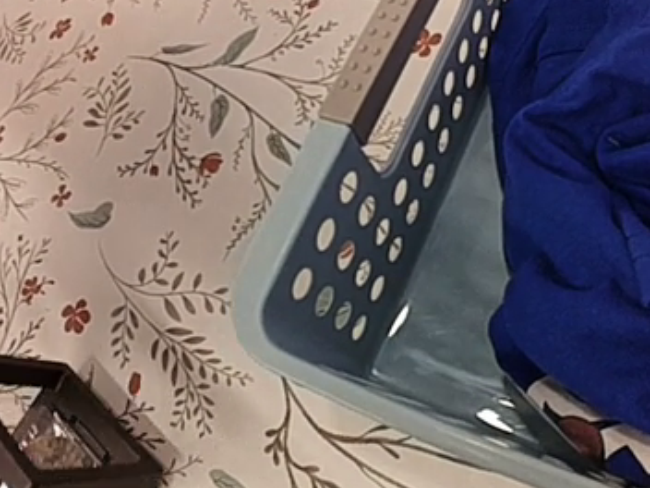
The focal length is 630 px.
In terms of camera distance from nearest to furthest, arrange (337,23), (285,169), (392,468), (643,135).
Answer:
(643,135) < (392,468) < (285,169) < (337,23)

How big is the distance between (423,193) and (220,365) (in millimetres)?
103

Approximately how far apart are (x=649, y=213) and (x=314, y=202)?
92 millimetres

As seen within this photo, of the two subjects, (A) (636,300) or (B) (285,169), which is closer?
(A) (636,300)

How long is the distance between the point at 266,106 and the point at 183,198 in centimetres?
5.6

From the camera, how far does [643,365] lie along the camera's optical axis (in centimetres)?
12.1

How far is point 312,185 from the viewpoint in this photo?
0.523ft

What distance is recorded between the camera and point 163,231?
274mm

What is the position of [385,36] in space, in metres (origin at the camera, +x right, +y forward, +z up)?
(0.016, 0.169, 0.058)

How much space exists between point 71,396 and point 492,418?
0.16 meters

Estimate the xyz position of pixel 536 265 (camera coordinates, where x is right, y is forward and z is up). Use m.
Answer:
(0.055, 0.158, -0.006)

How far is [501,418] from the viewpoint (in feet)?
0.66

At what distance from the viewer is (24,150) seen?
12.92 inches

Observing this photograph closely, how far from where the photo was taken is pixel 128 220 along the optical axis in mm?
284

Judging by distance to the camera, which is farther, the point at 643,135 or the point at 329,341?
the point at 329,341

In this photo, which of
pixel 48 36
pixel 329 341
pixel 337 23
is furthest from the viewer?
pixel 48 36

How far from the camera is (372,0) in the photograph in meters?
0.29

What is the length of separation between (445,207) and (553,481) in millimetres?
133

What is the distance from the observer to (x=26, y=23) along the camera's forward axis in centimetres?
37.9

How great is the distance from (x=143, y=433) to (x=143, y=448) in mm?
12

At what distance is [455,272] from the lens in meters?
0.23

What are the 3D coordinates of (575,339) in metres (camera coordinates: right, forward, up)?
(0.056, 0.133, -0.022)

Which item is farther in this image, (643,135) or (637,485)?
(643,135)
